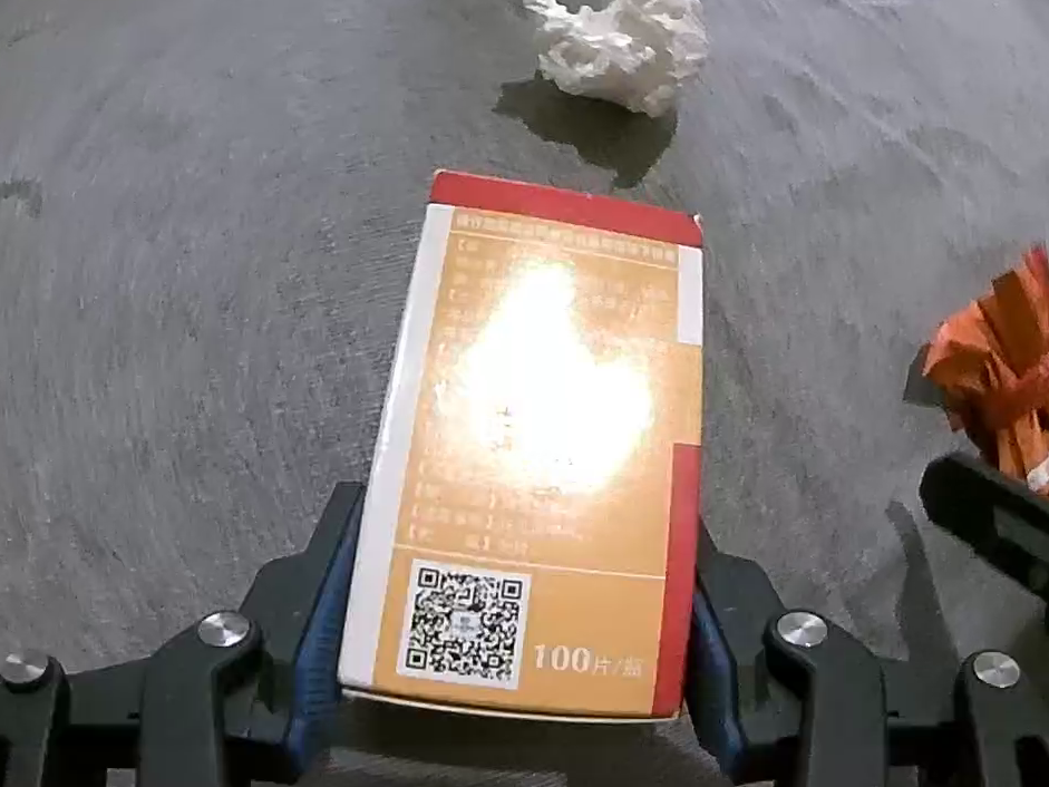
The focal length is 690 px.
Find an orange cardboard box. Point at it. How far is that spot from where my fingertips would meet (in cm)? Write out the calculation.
Where the fingertips would meet: at (502, 504), depth ≈ 13.1 cm
Orange cardboard box: at (543, 440), depth ≈ 9.5 cm
Forward = object depth - fingertip depth = 9.5 - 13.1 = -3.6 cm
Right of the fingertips ≈ 0.6 cm
Down from the fingertips ≈ -1.9 cm
Straight-line distance = √(forward² + right² + down²) = √((-3.6)² + 0.6² + (-1.9)²) = 4.1 cm
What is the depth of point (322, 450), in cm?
13.7
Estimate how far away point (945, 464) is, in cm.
13.1
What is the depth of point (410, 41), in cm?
18.8
